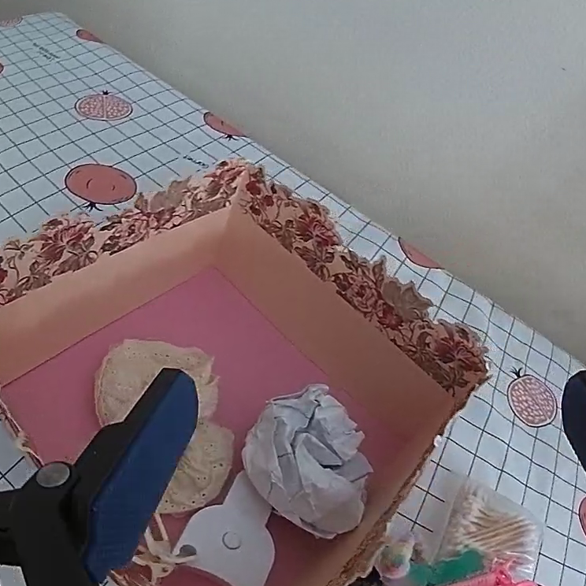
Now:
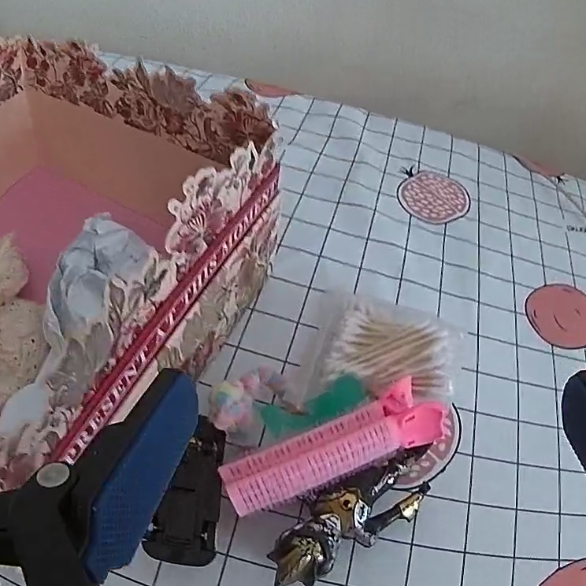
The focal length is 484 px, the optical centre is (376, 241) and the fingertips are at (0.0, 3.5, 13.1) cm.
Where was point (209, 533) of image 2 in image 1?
out of view
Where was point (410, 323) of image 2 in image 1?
[511, 513]
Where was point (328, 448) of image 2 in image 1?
out of view
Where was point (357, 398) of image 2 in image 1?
[478, 568]
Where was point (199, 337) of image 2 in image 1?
[391, 515]
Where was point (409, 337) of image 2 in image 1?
[511, 525]
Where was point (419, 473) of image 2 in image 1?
out of view
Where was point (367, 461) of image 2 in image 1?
out of view
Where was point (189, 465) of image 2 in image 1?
out of view
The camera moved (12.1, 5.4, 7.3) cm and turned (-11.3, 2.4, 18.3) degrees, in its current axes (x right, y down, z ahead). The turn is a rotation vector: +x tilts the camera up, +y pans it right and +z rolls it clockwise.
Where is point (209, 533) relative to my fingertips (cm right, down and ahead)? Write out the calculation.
In image 1: out of view, so can't triangulate
Depth by eye ≈ 17.1 cm
Right of the camera ≈ -7.2 cm
Down from the camera ≈ 12.5 cm
Offset = (right, down, depth) − fingertips = (-7.2, 12.5, 17.1) − (0.0, 3.5, 13.1) = (-7.2, 9.0, 4.0) cm
Between the fingers? no
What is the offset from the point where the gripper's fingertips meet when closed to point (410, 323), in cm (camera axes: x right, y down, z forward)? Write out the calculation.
In image 1: (511, 513)
Lens distortion: too large to triangulate
Depth by eye ≈ 28.0 cm
Right of the camera = (x − centre x) × depth / focal length = (410 − 376) × 28.0 / 484 = 2.0 cm
Down from the camera = (y − centre y) × depth / focal length = (323 − 241) × 28.0 / 484 = 4.7 cm
Offset = (right, down, depth) − fingertips = (2.0, 4.7, 28.0) − (0.0, 3.5, 13.1) = (2.0, 1.2, 14.9) cm
Between the fingers? no
